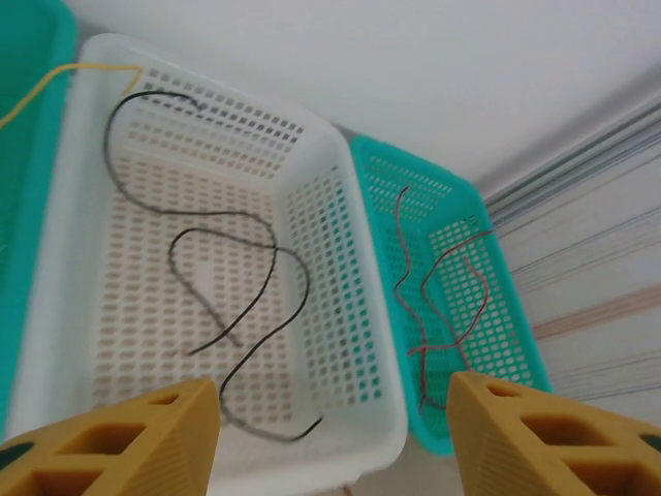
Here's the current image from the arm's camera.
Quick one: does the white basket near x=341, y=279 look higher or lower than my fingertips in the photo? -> Higher.
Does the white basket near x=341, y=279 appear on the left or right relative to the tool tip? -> right
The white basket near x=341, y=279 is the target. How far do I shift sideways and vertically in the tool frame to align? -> 0.012 m to the right, 0.135 m down.
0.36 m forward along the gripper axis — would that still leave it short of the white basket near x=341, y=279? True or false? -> False.
